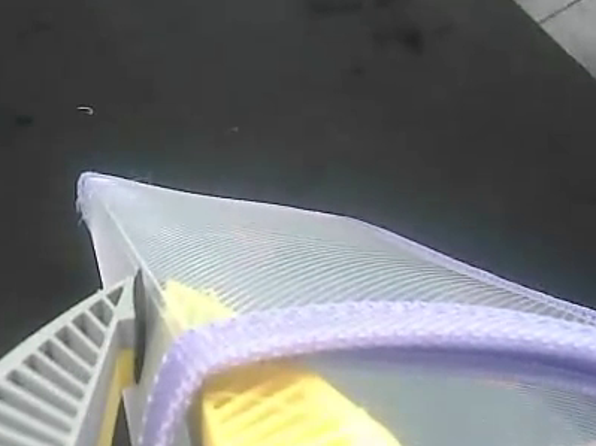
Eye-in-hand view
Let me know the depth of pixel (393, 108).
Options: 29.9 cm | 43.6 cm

43.6 cm

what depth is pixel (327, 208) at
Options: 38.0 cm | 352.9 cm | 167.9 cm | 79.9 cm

38.0 cm

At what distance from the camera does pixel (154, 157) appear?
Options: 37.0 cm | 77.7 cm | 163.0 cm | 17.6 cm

37.0 cm

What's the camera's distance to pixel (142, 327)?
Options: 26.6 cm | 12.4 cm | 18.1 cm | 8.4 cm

12.4 cm

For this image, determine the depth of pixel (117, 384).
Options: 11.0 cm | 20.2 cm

11.0 cm

